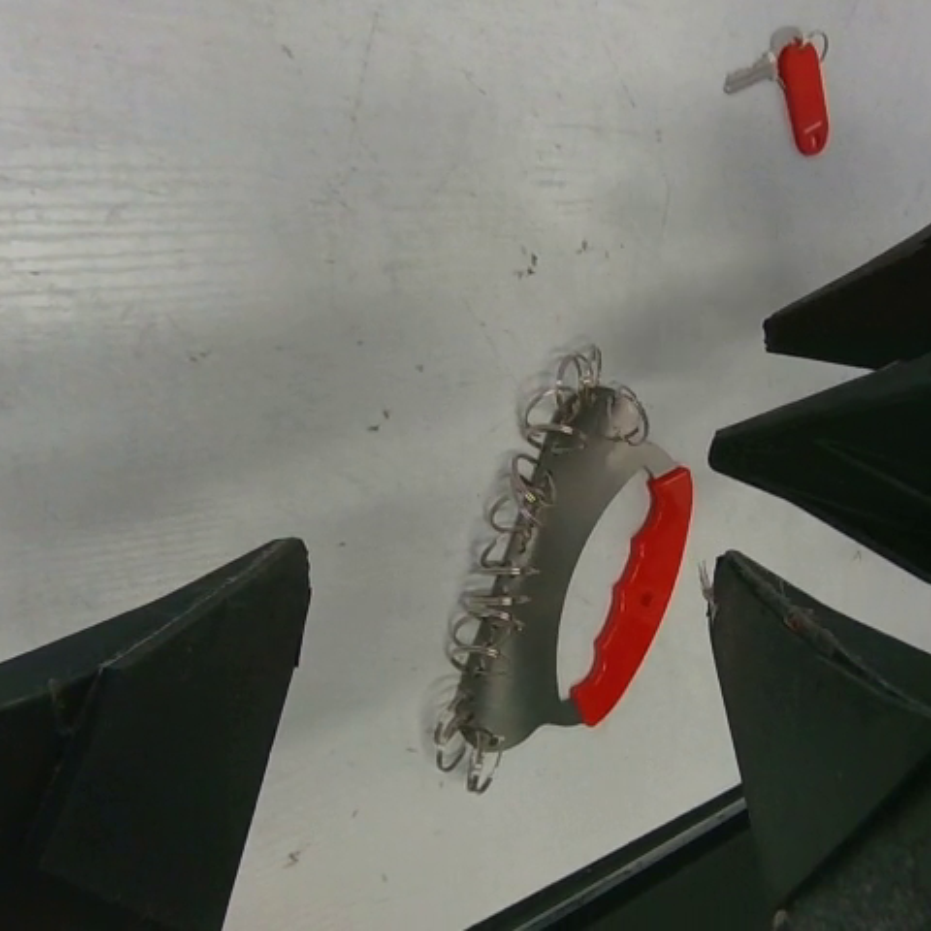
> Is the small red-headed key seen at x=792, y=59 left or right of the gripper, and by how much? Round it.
Right 5 in.
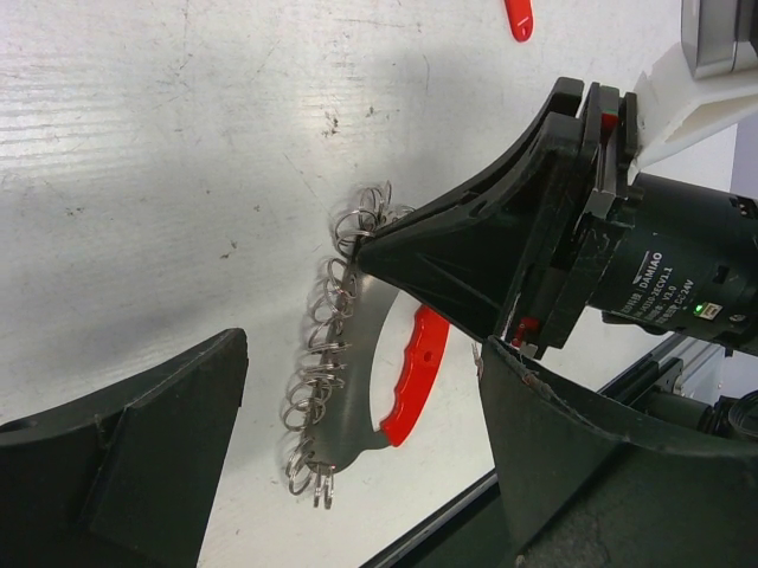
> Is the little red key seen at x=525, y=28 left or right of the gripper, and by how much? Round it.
Right 4 in.
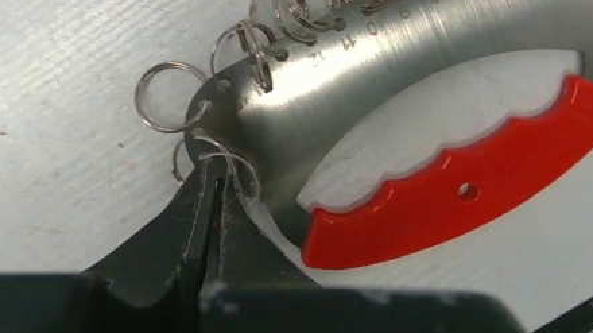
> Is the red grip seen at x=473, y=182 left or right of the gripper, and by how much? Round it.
Right 3 in.
